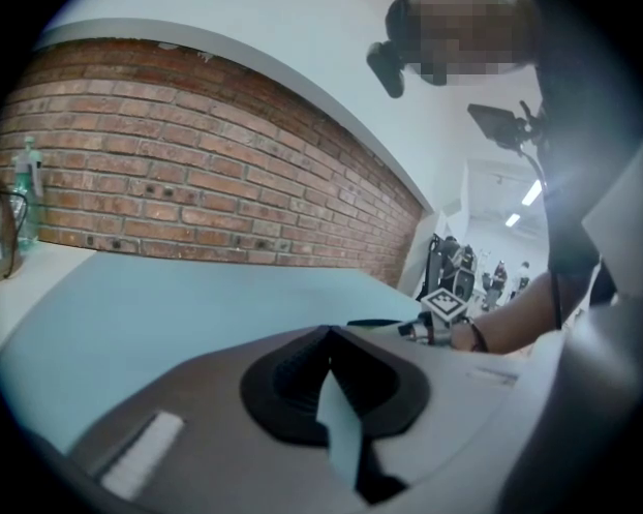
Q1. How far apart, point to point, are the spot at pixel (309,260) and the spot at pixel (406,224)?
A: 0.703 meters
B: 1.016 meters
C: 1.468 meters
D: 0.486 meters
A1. B

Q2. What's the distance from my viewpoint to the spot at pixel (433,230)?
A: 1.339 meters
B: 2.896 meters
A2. A

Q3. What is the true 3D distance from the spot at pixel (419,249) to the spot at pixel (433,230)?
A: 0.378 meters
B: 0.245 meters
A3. B

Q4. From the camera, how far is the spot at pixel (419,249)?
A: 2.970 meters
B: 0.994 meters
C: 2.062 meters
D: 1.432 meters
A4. D

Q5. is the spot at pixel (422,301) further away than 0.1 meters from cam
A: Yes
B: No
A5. A

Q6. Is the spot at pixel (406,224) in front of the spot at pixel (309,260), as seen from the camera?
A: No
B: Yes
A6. A

